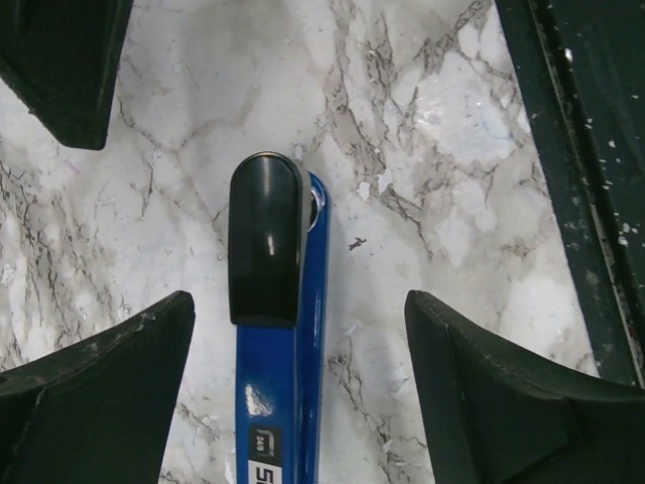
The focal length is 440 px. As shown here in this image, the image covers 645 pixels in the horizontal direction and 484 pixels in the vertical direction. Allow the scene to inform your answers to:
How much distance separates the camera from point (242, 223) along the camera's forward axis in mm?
159

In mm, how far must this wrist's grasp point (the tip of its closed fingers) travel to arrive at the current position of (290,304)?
9

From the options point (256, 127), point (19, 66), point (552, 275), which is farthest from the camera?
point (256, 127)

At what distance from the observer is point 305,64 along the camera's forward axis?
0.223 metres

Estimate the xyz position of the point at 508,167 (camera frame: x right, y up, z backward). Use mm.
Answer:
(88, 35, -207)

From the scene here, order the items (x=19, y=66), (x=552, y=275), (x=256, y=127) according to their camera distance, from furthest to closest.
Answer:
(x=256, y=127) > (x=552, y=275) > (x=19, y=66)

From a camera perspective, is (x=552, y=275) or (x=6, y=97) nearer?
(x=552, y=275)

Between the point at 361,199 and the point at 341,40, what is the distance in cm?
8.3

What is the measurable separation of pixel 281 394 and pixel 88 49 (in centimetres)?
12.8

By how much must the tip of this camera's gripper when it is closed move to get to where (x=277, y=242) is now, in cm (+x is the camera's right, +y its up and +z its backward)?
(-0.9, 2.0, -0.8)

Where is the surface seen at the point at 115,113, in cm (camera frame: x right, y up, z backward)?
(-11.0, 6.8, -23.1)

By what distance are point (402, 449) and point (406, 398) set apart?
23mm

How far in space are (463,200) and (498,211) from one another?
17mm

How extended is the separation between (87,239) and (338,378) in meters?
0.146

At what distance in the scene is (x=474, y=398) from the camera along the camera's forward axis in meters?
0.087

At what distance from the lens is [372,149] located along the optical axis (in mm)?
215

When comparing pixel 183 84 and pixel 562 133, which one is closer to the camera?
pixel 562 133

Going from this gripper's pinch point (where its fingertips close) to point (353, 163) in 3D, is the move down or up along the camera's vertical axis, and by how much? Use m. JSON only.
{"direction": "up", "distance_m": 0.059}

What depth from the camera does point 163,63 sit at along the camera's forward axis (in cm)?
23.1

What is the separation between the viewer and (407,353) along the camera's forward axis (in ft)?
0.664

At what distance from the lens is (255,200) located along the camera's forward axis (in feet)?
0.517

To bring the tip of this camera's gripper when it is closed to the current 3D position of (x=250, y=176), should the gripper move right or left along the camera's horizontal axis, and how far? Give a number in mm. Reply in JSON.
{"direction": "left", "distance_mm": 19}

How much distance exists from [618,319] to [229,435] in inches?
7.49

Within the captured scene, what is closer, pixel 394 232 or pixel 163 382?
pixel 163 382

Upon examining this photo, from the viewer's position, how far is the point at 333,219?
0.213 m

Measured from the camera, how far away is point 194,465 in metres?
0.206

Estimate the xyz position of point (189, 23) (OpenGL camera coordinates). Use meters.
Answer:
(-0.071, 0.116, -0.232)
